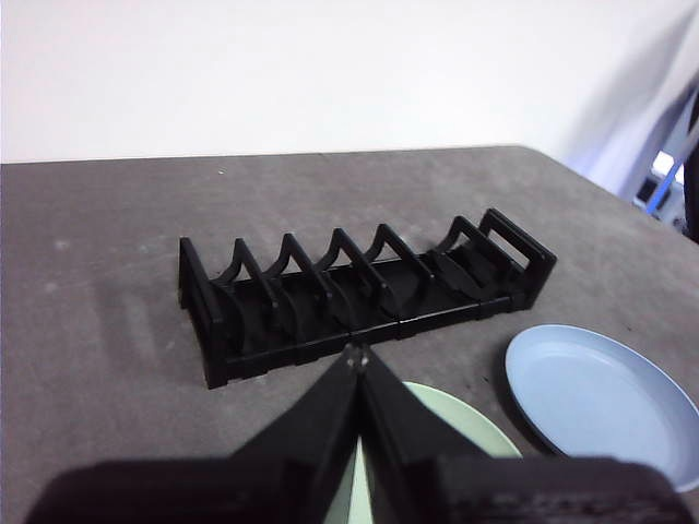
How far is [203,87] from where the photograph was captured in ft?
2.336

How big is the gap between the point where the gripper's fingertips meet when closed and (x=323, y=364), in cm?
34.9

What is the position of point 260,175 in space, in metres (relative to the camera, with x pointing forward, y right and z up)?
(0.754, -0.148, 0.133)

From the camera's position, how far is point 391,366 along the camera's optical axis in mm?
489

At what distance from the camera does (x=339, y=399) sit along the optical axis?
99mm

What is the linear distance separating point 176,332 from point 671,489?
463 mm

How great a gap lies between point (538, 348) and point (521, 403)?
0.356ft

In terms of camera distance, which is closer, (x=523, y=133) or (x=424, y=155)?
(x=424, y=155)

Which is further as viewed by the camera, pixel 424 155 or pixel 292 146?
pixel 424 155

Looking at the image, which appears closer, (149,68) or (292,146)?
(149,68)

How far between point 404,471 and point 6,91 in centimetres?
71.1

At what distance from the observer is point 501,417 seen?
46.7 centimetres

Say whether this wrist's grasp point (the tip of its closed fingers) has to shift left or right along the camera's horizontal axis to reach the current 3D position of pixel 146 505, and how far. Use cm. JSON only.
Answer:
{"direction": "left", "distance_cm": 2.2}

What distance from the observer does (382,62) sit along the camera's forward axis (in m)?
0.838

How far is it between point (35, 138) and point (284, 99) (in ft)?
1.136

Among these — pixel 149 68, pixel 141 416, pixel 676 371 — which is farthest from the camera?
pixel 149 68

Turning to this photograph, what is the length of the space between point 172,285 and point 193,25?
366 millimetres

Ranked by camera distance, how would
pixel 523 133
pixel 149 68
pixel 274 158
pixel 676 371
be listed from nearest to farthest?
1. pixel 676 371
2. pixel 149 68
3. pixel 274 158
4. pixel 523 133

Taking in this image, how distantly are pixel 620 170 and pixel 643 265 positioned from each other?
813 mm

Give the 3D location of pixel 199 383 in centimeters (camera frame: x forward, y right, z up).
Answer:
(42.4, -13.5, -10.3)

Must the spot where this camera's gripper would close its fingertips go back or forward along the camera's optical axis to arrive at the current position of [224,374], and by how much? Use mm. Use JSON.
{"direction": "forward", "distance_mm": 290}

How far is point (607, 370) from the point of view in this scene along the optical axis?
554 mm

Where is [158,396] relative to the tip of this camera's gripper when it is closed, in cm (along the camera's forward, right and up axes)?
(27.3, -16.2, -8.3)

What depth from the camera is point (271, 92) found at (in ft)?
2.524

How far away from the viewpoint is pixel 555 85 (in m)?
1.092

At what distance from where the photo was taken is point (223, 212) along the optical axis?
2.133 feet

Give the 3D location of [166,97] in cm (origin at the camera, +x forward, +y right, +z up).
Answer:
(69.4, -26.6, 23.0)
